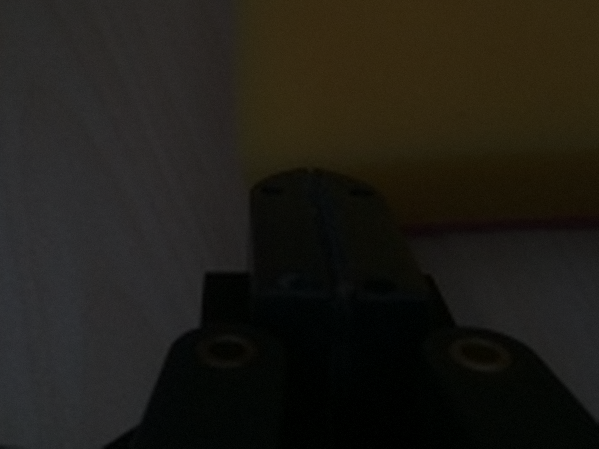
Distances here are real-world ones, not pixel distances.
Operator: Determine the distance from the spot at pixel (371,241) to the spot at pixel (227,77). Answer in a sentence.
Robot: The estimated distance from the spot at pixel (227,77) to the spot at pixel (371,241) is 2.8 inches.
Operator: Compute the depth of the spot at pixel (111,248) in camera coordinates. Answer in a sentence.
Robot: The distance between the lens and the spot at pixel (111,248) is 5.2 inches.
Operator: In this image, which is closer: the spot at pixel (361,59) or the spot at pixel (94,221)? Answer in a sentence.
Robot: Of the spot at pixel (361,59) and the spot at pixel (94,221), nearest the camera position is the spot at pixel (361,59).
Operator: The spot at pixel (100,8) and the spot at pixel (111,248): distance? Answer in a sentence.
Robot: From the spot at pixel (100,8) to the spot at pixel (111,248) it is 2.0 inches.
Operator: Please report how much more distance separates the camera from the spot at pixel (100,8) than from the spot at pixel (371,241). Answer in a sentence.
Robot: The extra depth of the spot at pixel (100,8) over the spot at pixel (371,241) is 2.6 inches.
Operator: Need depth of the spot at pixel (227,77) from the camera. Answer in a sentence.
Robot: The range from the camera to the spot at pixel (227,77) is 5.6 inches.
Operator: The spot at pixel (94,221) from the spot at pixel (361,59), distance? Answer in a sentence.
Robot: The segment joining the spot at pixel (94,221) and the spot at pixel (361,59) has a length of 2.3 inches.
